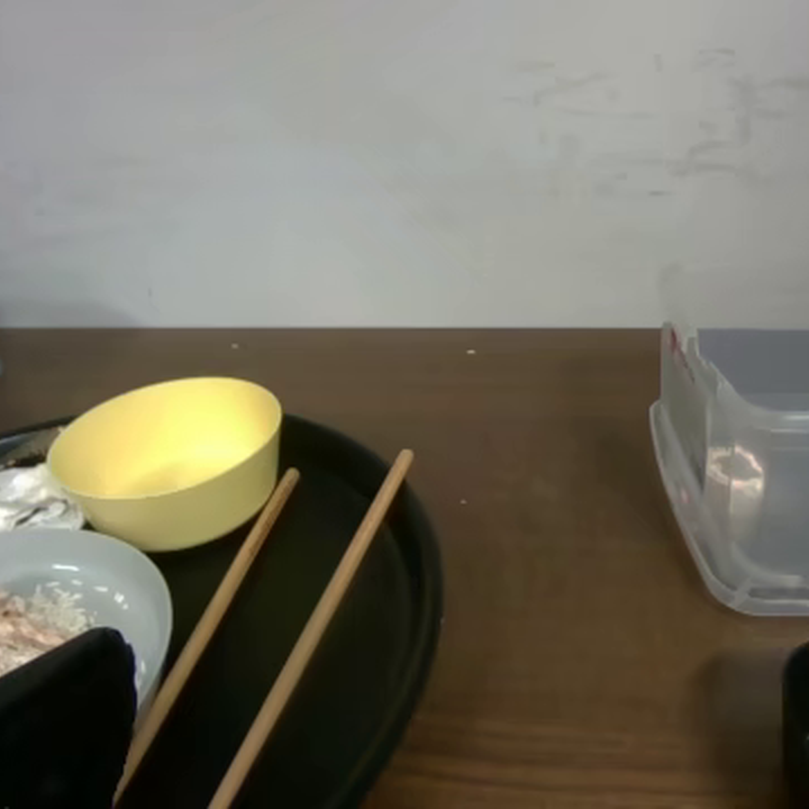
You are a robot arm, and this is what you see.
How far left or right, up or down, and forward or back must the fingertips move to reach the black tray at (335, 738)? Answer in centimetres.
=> left by 5.5cm; down by 16.2cm; forward by 12.8cm
